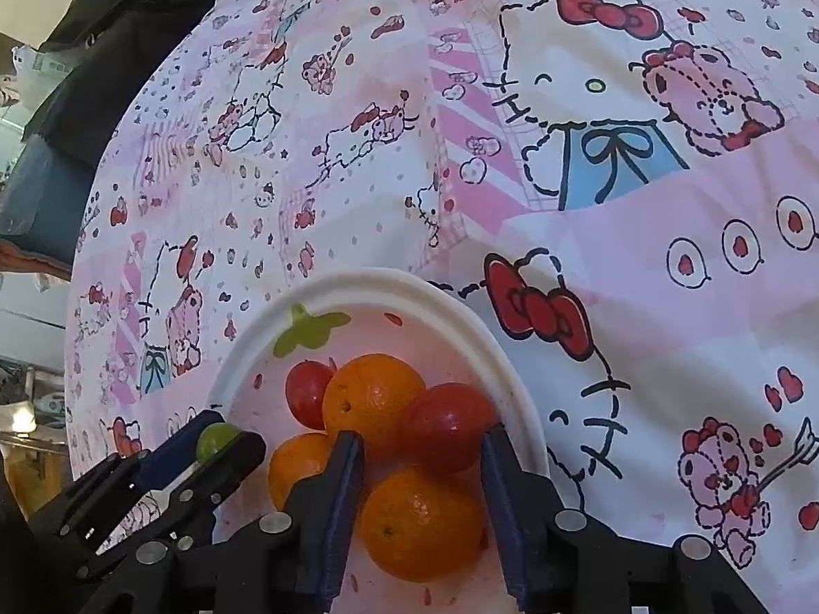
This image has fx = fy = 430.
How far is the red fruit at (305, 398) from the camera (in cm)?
19.2
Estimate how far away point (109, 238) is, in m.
0.347
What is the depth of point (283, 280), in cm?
22.3
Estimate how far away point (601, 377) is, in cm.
13.2
